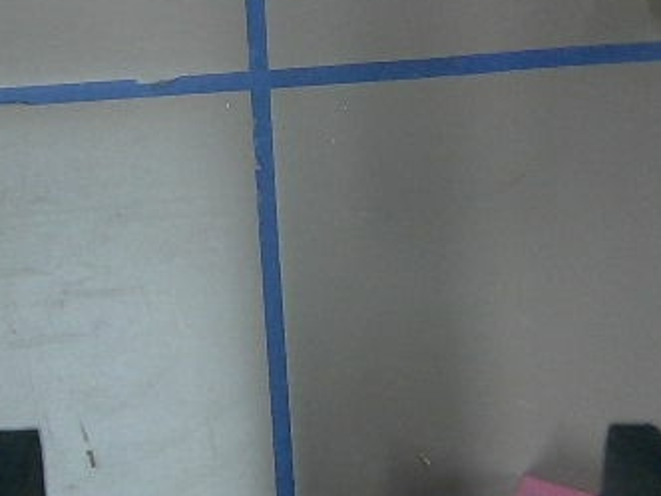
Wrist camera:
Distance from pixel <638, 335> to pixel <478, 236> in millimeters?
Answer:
Around 100 millimeters.
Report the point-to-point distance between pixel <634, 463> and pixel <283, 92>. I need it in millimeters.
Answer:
About 366 millimeters, straight-line.
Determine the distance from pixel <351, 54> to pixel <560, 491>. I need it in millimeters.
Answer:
~251 millimeters
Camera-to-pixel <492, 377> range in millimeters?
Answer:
I'd estimate 502 millimeters.
